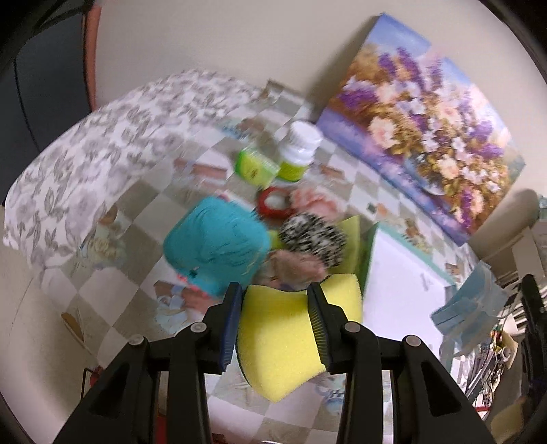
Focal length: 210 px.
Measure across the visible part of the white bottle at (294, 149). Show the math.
Actual span ≈ 5.4 cm
Endpoints: (279, 143), (313, 158)
Span in the image = √((313 - 279)² + (158 - 143)²) = 37 px
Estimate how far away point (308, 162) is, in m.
0.299
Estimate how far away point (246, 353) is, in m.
0.105
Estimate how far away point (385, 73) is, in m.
0.316
